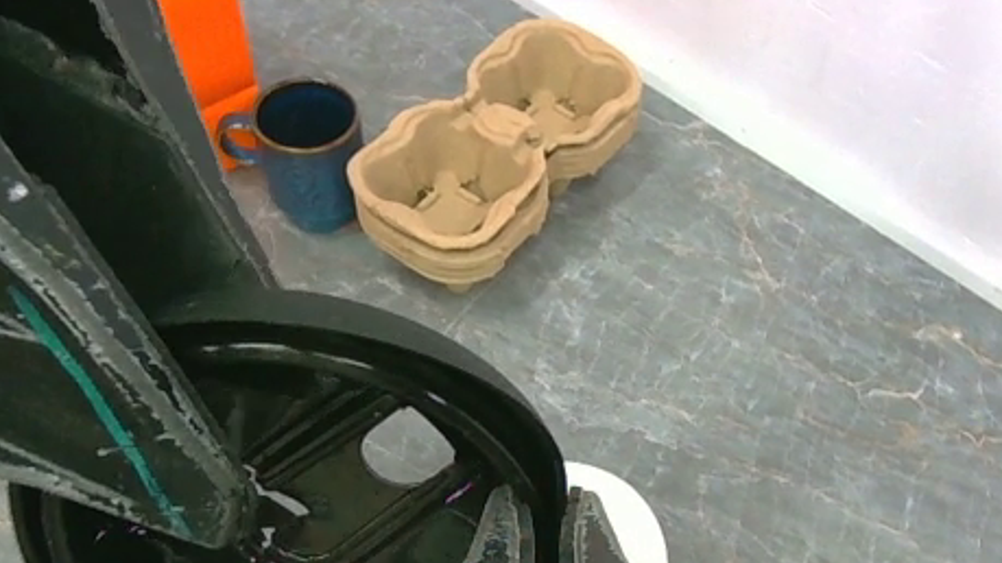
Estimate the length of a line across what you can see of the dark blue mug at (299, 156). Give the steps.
Real size ≈ 7.5 cm
Endpoints: (269, 187), (355, 101)
Size in the image = √((355 − 269)² + (187 − 101)²) = 122 px
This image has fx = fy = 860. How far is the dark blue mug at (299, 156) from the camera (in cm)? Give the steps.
Distance = focal length × real size ÷ size in the image = 860 × 7.5 ÷ 122 = 52.9 cm
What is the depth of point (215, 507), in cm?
12.3
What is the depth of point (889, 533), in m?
0.497
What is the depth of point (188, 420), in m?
0.119
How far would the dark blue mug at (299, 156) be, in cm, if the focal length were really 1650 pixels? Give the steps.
Distance = focal length × real size ÷ size in the image = 1650 × 7.5 ÷ 122 = 101.4 cm
